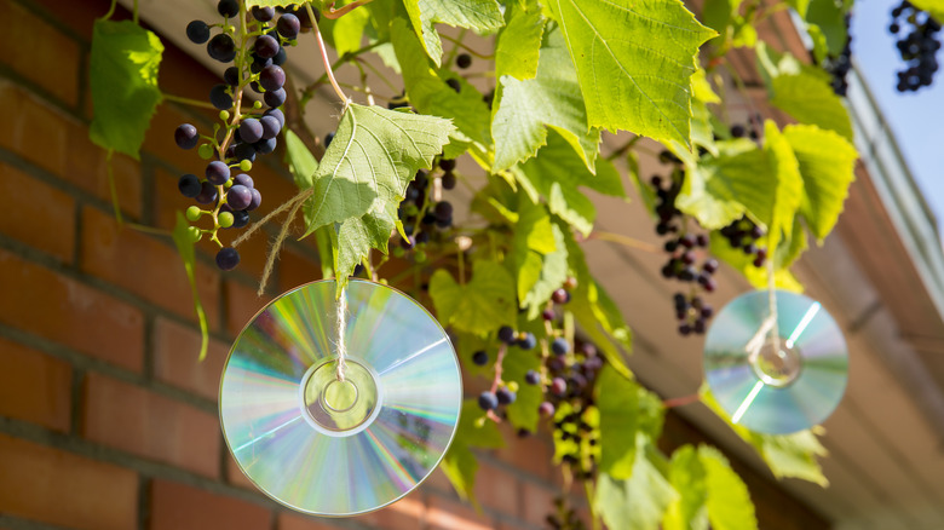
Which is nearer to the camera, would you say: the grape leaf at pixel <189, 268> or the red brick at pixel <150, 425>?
The grape leaf.
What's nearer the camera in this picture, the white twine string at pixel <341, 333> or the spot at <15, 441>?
The white twine string at pixel <341, 333>.
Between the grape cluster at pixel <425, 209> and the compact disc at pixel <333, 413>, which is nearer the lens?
The compact disc.
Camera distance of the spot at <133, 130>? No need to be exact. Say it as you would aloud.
Ninety-two centimetres.
